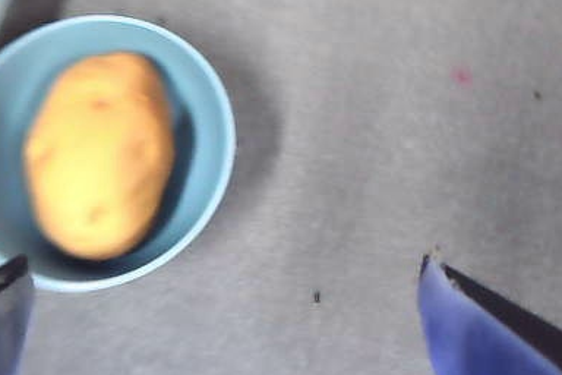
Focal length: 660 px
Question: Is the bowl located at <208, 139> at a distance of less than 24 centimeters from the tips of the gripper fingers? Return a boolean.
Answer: True

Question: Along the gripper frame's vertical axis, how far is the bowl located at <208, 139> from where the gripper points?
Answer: 3.5 centimeters down

